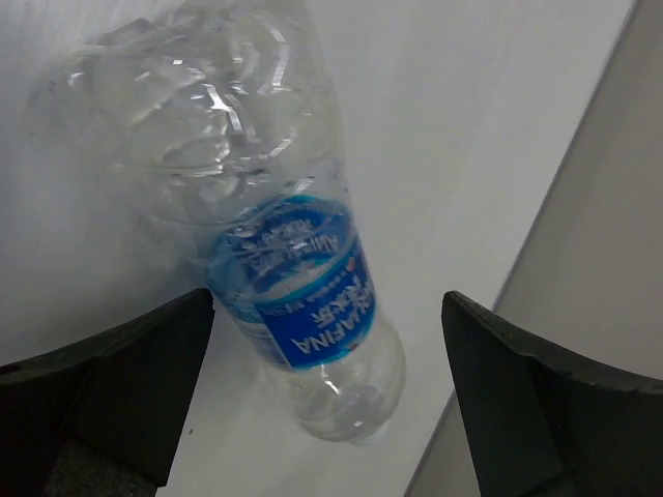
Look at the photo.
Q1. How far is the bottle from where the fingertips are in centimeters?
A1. 8.1cm.

